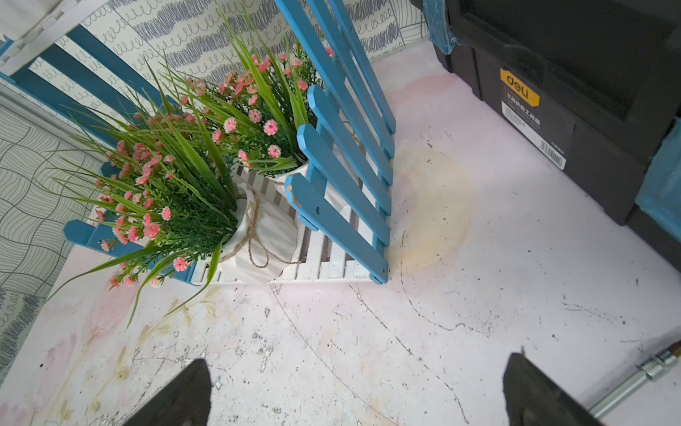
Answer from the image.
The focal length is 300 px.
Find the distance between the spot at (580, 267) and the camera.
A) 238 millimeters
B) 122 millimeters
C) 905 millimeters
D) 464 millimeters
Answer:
A
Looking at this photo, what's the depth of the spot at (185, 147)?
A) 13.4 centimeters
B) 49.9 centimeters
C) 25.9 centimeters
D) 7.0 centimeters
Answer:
C
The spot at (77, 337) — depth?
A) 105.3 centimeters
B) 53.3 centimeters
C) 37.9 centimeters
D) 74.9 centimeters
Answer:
B
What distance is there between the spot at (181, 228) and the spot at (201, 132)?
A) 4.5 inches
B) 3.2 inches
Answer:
B
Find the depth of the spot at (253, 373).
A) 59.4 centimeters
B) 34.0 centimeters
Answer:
B
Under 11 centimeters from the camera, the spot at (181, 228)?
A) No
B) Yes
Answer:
A
